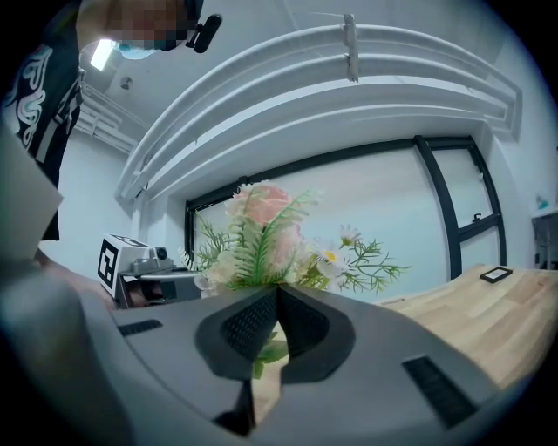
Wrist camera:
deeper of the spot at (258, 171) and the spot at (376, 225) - The spot at (258, 171).
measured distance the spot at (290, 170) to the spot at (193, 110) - 88.7 centimeters.
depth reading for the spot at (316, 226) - 100.6 centimeters.
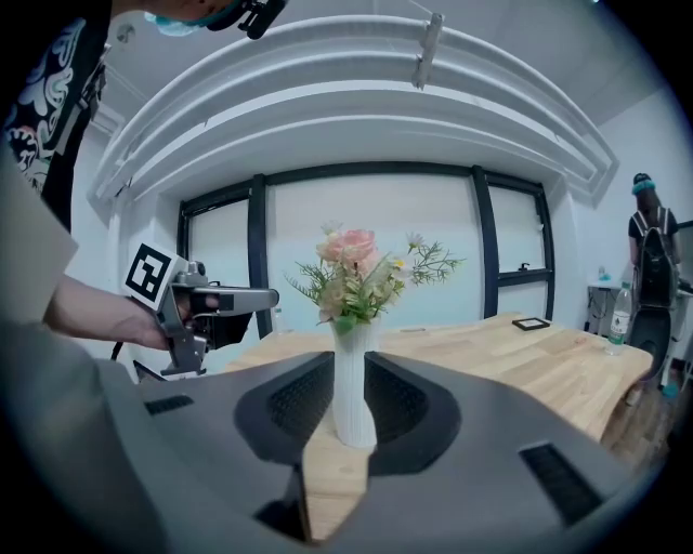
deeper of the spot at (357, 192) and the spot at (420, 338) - The spot at (357, 192).
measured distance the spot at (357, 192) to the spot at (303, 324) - 102.7 centimeters.
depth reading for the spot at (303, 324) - 114.0 centimeters.
